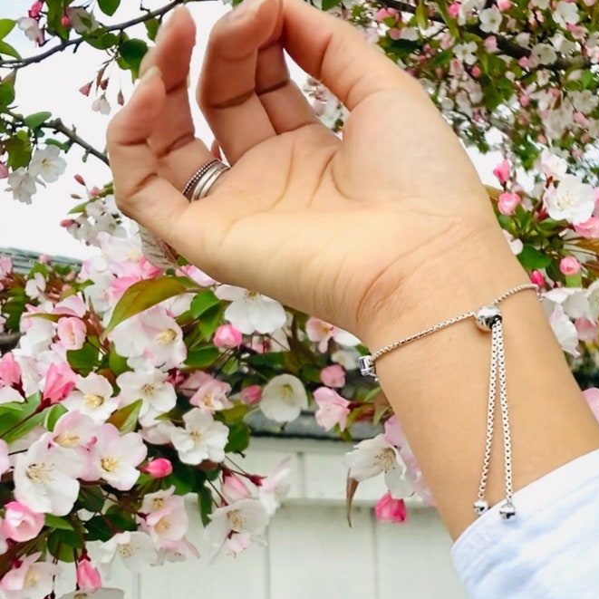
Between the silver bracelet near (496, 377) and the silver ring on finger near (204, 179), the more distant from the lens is the silver ring on finger.
